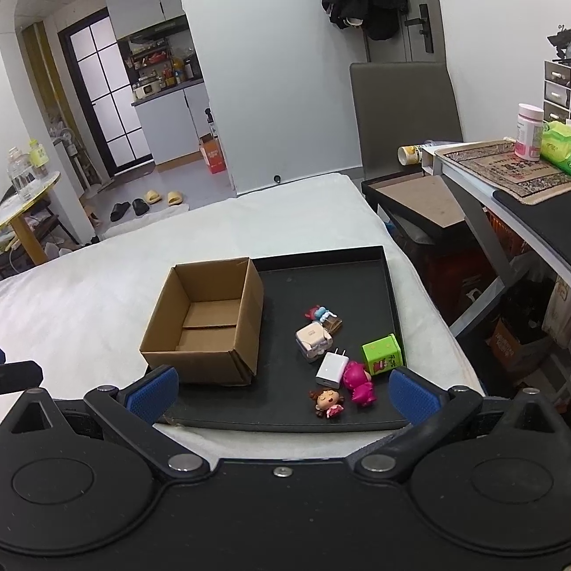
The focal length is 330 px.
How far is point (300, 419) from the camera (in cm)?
42.6
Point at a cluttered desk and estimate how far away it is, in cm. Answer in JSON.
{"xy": [538, 206], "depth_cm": 30.1}
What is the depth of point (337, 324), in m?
0.526
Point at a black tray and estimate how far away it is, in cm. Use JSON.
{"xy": [362, 272], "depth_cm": 61.1}
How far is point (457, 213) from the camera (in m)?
0.727
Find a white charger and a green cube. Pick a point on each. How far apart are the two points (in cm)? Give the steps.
White charger: at (332, 367), depth ≈ 46.1 cm
Green cube: at (382, 354), depth ≈ 42.8 cm
Difference in the image plane ≈ 7.0 cm
Depth difference = 46.1 − 42.8 = 3.3 cm
Distance = √(difference in the image plane² + depth difference²) = √(7.0² + 3.3²) = 7.7 cm
